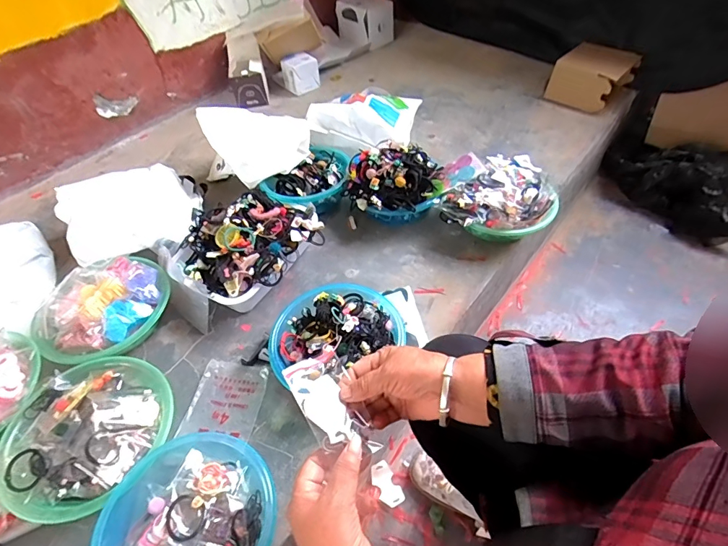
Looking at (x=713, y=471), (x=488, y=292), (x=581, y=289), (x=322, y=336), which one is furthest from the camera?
(x=581, y=289)

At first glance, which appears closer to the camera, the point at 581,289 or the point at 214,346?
the point at 214,346

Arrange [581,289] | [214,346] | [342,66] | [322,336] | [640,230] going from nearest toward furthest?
[322,336] < [214,346] < [581,289] < [640,230] < [342,66]

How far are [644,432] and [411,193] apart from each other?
24.89 inches

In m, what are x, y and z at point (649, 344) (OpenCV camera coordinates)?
(0.247, 0.062, 0.358)

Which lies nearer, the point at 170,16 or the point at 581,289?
the point at 581,289

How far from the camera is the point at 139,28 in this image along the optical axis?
1.23m

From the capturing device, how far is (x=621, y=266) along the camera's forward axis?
1069mm

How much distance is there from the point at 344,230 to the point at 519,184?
39.8 cm

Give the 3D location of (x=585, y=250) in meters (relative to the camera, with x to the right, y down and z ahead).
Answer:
(0.605, -0.060, 1.130)

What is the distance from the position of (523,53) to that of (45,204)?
1.64 m

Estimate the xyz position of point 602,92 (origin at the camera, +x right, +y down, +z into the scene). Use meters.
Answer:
(0.695, -0.525, 1.204)

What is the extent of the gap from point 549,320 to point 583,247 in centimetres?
28.0

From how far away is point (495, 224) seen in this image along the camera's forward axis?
33.69 inches

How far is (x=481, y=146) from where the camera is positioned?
1.19 m

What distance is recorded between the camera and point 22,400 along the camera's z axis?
2.121 ft

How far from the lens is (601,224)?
1197 mm

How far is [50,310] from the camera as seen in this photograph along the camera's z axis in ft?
2.54

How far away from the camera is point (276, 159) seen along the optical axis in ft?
3.38

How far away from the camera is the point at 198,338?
31.43 inches

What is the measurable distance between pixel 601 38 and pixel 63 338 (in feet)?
5.89

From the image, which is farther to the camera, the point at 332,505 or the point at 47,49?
the point at 47,49

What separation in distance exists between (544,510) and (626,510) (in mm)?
113
